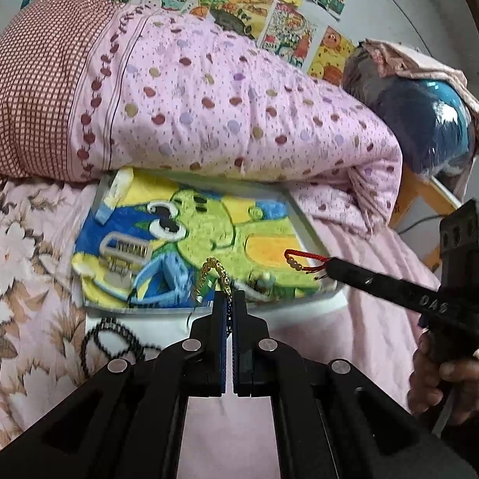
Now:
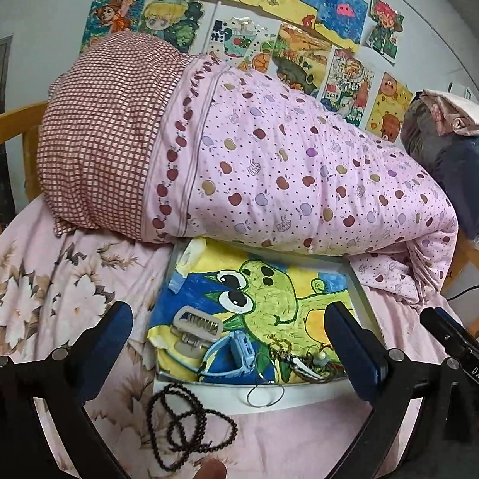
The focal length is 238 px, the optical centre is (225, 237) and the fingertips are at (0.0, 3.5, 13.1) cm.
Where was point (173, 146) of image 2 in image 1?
[97, 76]
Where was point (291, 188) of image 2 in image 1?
[217, 107]
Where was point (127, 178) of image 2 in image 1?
[52, 113]
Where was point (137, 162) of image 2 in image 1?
[62, 96]
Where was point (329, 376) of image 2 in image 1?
[277, 297]
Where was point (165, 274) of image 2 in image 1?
[92, 206]
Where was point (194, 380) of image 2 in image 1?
[124, 309]
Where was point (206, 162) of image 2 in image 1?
[129, 87]
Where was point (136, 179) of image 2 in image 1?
[61, 112]
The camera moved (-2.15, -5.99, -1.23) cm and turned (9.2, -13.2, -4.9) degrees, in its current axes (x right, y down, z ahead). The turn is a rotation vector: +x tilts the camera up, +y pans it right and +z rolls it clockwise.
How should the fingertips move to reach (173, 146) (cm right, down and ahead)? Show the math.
Same point in image 1: (97, 76)
Lens distortion: too large to triangulate
Estimated depth ≈ 30.7 cm
Right of the camera ≈ -7.3 cm
Down from the camera ≈ -12.6 cm
Offset = (right, down, depth) − fingertips = (-7.3, -12.6, 30.7) − (0.0, 3.5, 13.1) = (-7.3, -16.1, 17.6) cm
Between the fingers? no
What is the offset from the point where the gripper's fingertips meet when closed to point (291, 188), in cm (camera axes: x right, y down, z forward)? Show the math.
Same point in image 1: (217, 107)
Lens distortion: too large to triangulate
Estimated depth ≈ 33.0 cm
Right of the camera ≈ 9.5 cm
Down from the camera ≈ -7.1 cm
Offset = (right, down, depth) − fingertips = (9.5, -7.1, 33.0) − (0.0, 3.5, 13.1) = (9.5, -10.6, 19.9) cm
Between the fingers? no
